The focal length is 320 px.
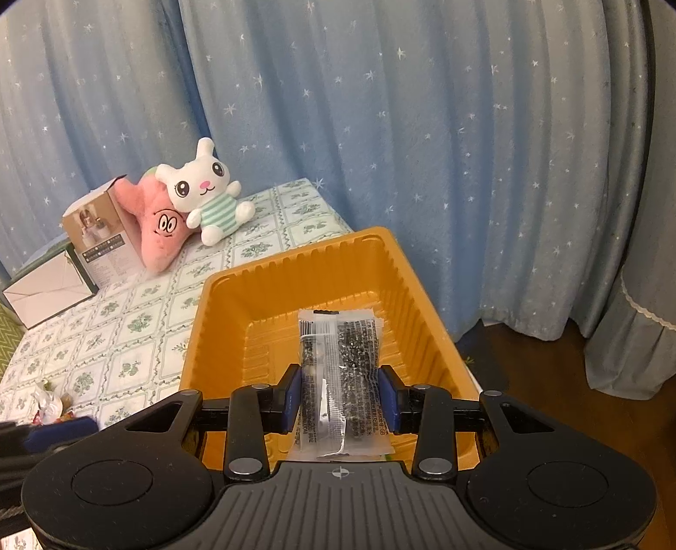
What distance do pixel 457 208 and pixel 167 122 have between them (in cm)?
79.1

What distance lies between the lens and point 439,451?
6.0cm

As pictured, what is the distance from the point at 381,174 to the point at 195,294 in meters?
0.578

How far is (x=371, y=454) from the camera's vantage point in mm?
122

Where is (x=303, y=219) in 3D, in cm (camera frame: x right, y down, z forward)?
(-6.0, -9.7, 56.5)

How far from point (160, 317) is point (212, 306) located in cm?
16.3

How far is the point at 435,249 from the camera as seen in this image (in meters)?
0.922

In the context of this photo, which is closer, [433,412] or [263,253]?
[433,412]

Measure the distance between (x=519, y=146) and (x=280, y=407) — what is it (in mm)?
957

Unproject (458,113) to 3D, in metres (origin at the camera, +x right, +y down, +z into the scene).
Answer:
(0.304, -0.415, 0.716)

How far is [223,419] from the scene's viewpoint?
0.085 meters

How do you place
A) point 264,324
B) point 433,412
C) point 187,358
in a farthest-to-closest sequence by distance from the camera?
point 264,324
point 187,358
point 433,412

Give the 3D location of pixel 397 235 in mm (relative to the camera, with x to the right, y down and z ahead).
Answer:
(173, -114, 932)

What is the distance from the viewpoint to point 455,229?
892 mm

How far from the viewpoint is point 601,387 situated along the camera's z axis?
853mm

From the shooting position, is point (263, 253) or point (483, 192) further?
point (483, 192)

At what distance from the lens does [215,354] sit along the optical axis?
0.974 ft

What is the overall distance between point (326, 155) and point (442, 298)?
1.900ft

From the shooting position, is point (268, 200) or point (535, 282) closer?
point (268, 200)

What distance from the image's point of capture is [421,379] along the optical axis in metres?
0.250

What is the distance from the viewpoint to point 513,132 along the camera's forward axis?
0.741m

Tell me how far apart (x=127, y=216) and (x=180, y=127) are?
0.820ft

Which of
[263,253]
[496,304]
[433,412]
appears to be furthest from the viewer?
[496,304]
